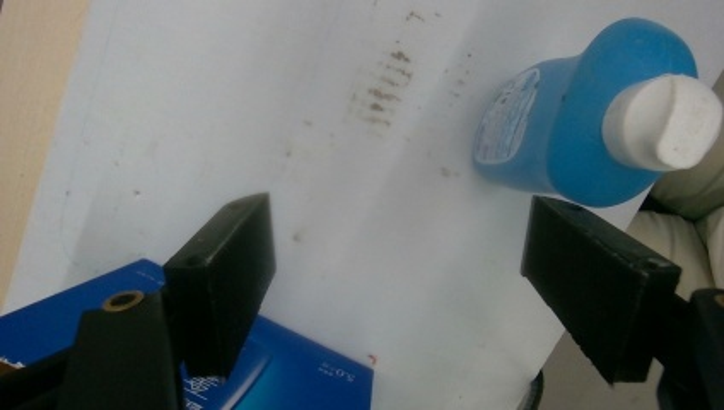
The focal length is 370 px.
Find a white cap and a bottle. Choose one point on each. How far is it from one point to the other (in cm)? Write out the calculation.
White cap: pixel (661, 120), depth ≈ 12.0 cm
Bottle: pixel (601, 120), depth ≈ 14.1 cm
Gap across the image ≈ 0.7 cm
Depth gap = 14.1 - 12.0 = 2.1 cm
Total distance = sqrt(gap across the image^2 + depth gap^2) = sqrt(0.7^2 + 2.1^2) = 2.2 cm
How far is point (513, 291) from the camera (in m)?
0.33
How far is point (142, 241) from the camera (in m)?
0.35
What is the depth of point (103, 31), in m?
0.32
